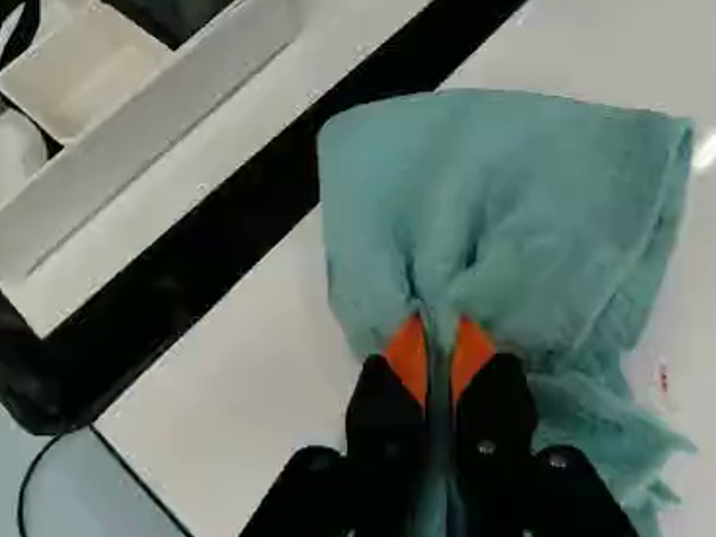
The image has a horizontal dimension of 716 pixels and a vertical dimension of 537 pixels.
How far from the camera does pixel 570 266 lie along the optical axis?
0.170m

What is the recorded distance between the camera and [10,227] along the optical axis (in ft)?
0.930

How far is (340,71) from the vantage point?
0.324m

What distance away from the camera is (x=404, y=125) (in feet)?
0.688

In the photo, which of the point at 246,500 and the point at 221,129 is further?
the point at 221,129

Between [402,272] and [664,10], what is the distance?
0.230 m

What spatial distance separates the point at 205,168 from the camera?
0.316 metres

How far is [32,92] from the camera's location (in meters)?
0.318

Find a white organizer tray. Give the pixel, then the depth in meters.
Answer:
[153, 98], 0.291 meters

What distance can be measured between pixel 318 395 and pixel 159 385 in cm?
7.1

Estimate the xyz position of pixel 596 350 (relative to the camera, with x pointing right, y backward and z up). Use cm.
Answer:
(9.1, -16.7, -3.1)

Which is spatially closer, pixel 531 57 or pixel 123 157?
pixel 531 57

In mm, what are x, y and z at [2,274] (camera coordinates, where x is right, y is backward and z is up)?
(-198, -297, -3)

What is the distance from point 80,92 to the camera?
33.6 cm

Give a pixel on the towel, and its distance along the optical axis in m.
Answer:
(523, 194), 0.184 m

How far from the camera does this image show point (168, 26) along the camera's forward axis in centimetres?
30.4

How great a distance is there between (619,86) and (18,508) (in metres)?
1.252

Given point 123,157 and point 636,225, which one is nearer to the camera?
point 636,225

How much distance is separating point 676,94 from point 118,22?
0.348 m
